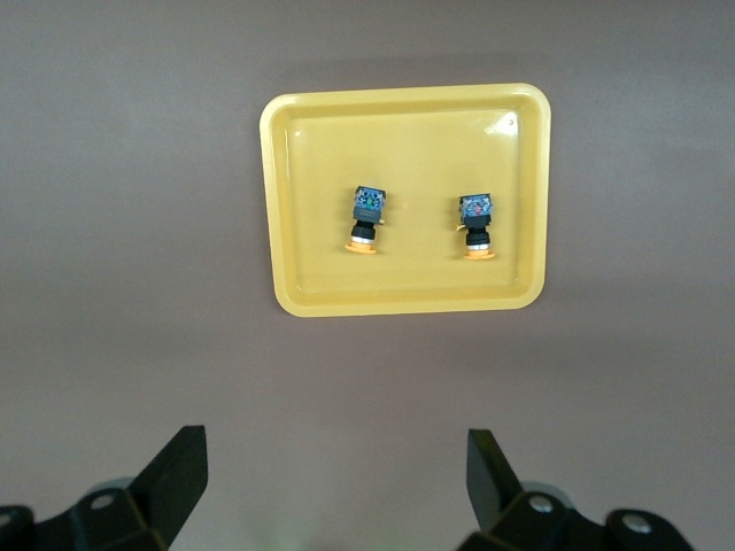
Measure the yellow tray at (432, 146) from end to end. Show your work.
True size ≈ 33.4 cm
Endpoints: (267, 207), (547, 194)
Size in the image = √((547 − 267)² + (207 − 194)²) = 280 px
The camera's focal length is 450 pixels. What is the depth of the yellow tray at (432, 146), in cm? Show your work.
Distance from the camera = focal length × true size / size in the image = 450 × 33.4 / 280 = 53.7 cm
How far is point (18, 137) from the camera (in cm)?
53.9
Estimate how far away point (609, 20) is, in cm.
50.4
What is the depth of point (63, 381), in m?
0.609
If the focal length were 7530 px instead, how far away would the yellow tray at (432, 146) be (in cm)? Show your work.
Distance from the camera = focal length × true size / size in the image = 7530 × 33.4 / 280 = 898.2 cm
